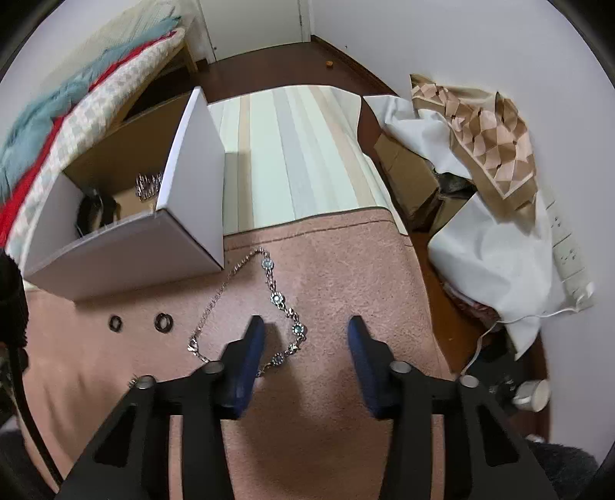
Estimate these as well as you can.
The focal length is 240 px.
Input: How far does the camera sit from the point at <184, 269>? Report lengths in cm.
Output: 13.3
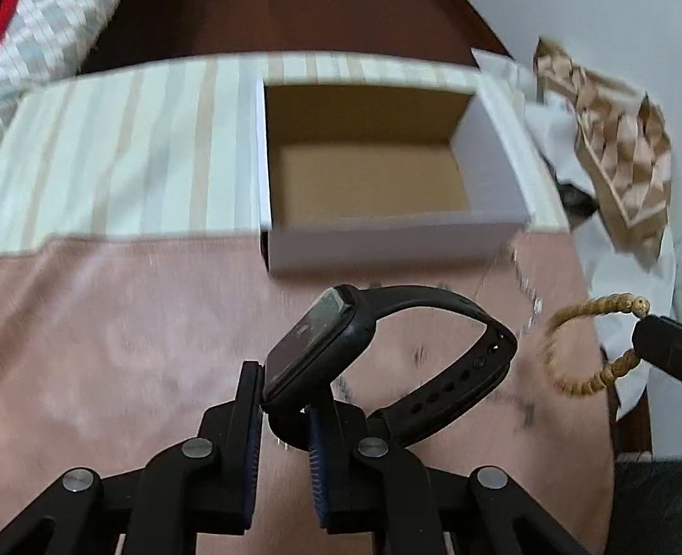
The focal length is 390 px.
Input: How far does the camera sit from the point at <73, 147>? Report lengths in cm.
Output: 28.3
